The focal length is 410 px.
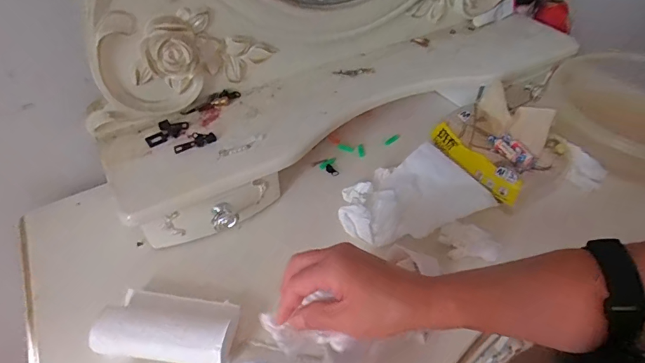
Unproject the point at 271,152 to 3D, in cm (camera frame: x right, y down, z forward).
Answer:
(-6.1, -3.5, 49.7)

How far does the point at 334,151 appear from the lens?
61.8 centimetres

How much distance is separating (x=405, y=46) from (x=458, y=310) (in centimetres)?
48.2

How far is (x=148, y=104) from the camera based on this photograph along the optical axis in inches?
20.41

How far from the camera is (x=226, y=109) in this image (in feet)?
1.78

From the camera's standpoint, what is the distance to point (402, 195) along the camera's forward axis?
542mm

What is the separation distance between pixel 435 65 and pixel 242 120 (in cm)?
32.6

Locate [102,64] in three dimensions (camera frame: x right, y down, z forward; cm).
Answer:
(-24.0, -12.8, 45.0)

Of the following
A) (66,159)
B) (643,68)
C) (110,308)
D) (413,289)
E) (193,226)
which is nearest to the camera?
(413,289)

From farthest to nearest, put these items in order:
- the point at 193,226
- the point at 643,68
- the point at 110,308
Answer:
the point at 643,68 → the point at 193,226 → the point at 110,308

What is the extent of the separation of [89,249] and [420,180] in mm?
429

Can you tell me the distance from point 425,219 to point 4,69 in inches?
21.40

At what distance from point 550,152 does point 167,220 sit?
490mm

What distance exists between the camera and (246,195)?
1.674 feet

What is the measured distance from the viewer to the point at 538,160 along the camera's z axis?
54.3 centimetres

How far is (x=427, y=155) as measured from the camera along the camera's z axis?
55.8 centimetres

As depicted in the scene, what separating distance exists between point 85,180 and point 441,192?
48.7cm

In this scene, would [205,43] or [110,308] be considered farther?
[205,43]

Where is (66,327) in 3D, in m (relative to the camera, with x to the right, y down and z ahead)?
(-0.269, 0.154, 0.435)

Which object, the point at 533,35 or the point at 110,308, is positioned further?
the point at 533,35

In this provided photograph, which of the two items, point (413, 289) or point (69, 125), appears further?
point (69, 125)

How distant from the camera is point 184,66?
1.589 ft

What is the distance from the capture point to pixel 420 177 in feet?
1.81
